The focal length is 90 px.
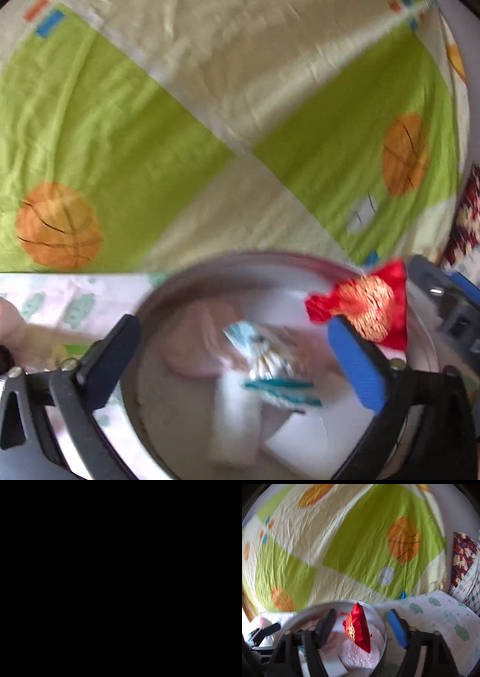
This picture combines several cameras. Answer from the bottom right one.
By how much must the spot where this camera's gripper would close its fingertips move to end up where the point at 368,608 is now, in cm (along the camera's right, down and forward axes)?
(1.5, 1.8, 8.7)

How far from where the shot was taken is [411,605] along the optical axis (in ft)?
0.921

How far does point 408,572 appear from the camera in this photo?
29.9 centimetres

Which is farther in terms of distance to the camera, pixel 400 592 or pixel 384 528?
pixel 400 592

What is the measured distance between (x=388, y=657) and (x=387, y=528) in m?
0.351

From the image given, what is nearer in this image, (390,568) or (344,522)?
(344,522)

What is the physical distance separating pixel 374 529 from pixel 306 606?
1.314ft

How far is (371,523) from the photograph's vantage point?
0.787 ft

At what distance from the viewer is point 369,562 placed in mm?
289

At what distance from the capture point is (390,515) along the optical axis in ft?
0.746

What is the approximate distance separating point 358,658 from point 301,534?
0.358 metres

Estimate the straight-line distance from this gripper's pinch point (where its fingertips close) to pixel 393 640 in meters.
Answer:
0.123

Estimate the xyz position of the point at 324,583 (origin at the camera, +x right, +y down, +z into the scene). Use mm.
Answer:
(-133, -11, 303)

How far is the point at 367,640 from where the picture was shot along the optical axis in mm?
121

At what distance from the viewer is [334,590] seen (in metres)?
0.322

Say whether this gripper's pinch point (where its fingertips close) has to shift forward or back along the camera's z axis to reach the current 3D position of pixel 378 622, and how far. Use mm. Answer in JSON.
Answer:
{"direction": "forward", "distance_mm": 69}

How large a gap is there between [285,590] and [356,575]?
0.299 metres

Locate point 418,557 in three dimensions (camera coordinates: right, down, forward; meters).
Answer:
(0.205, -0.104, 0.277)

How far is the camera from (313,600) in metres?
0.328

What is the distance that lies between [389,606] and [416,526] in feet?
1.029

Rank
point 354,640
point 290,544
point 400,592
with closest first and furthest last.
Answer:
1. point 354,640
2. point 290,544
3. point 400,592

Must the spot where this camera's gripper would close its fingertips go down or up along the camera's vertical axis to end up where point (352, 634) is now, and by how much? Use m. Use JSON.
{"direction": "down", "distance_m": 0.041}

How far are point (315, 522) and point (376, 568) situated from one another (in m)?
0.258

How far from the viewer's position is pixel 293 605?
323mm

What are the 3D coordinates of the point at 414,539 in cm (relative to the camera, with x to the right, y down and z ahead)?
(18.4, -16.6, 25.2)

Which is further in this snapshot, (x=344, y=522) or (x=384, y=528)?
(x=384, y=528)

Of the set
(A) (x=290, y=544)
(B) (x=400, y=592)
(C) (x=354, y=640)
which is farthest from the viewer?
(B) (x=400, y=592)
